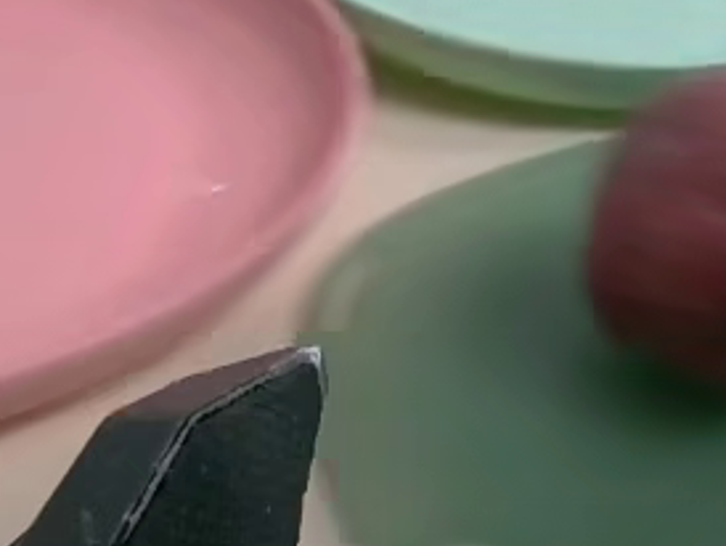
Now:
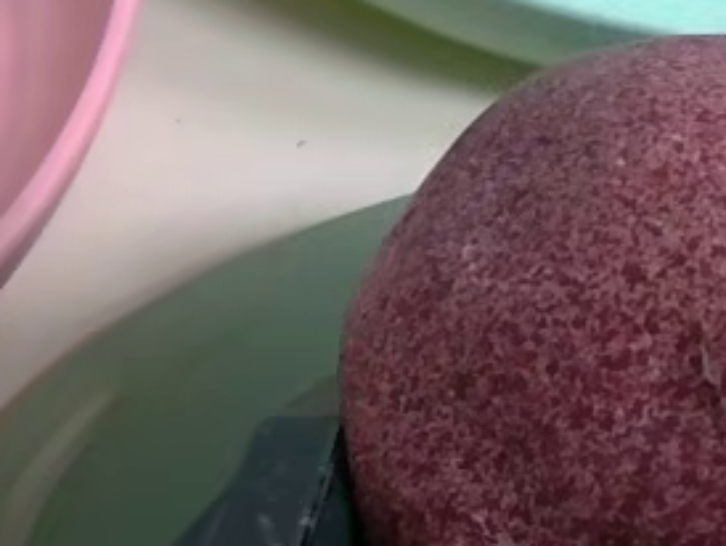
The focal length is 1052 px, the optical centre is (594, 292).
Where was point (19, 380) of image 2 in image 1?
[333, 254]
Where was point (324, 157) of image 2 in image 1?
[451, 160]
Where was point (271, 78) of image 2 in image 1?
[413, 127]
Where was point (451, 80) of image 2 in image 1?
[510, 120]
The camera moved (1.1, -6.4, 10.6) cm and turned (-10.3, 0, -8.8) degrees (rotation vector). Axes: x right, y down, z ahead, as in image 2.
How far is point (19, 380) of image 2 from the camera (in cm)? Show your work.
Match in image 1: (333, 254)
Lens distortion: small
Without the rotation = (333, 254) rotated by (10.3, 0, 8.8) degrees = (350, 21)
Disparity in y = 21 − 380 = -359 px
Pixels from centre = 21 − 292 = -271 px
Depth = (focal length × move down − pixels from centre × move ahead) / disparity = (1052 × (-6.4) − (-271) × 10.6) / (-359) = (-6732.8 − (-2872.6)) / (-359) = -3860.2 / (-359) = 10.8 cm
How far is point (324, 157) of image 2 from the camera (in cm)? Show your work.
Match in image 1: (451, 160)
Lens distortion: small
Without the rotation = (451, 160) rotated by (10.3, 0, 8.8) degrees = (483, -60)
Disparity in y = -60 − 157 = -217 px
Pixels from centre = -60 − 292 = -352 px
Depth = (focal length × move down − pixels from centre × move ahead) / disparity = (1052 × (-6.4) − (-352) × 10.6) / (-217) = (-6732.8 − (-3731.2)) / (-217) = -3001.6 / (-217) = 13.8 cm
